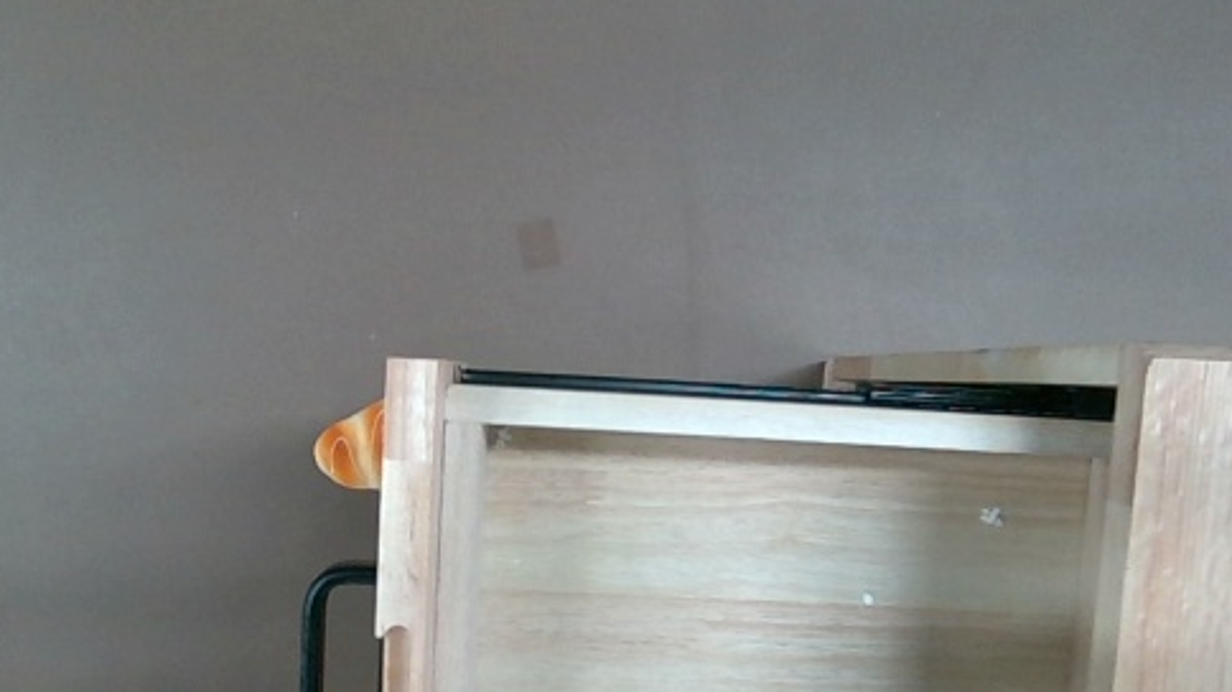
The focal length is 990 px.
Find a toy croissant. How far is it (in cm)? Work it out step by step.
Location: (350, 443)
Opposite edges: (348, 415), (348, 487)
Size in pixels = 487 − 415 = 72 px
True size ≈ 4.3 cm
Depth = focal length × true size ÷ size in pixels = 990 × 4.3 ÷ 72 = 59.1 cm
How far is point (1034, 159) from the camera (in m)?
0.608
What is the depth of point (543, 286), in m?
0.616
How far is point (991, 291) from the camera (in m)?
0.616
